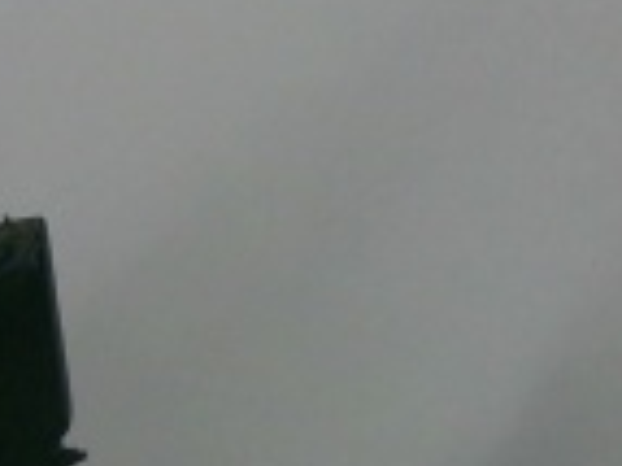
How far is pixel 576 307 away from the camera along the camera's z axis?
0.184m

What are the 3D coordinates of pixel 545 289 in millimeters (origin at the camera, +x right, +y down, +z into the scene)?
(48, 11, 187)

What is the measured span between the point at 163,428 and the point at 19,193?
7.0cm

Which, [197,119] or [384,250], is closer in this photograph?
[384,250]

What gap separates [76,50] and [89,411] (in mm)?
100

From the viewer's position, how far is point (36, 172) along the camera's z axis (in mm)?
222

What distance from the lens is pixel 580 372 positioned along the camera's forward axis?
176 millimetres

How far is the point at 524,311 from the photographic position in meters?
0.185

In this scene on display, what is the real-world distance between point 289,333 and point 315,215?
2.8cm

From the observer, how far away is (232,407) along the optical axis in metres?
0.183

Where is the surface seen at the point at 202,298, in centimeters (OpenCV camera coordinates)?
(-2.1, 1.3, 19.7)

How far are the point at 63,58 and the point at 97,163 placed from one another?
37mm

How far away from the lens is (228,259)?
20.2cm

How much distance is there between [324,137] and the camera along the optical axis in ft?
0.715

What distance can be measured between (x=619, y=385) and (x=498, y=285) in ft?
0.103

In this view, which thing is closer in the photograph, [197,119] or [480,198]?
[480,198]

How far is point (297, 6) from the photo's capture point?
0.244 meters

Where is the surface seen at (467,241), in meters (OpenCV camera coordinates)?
(0.033, 0.002, 0.196)

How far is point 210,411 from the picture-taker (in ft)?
0.600
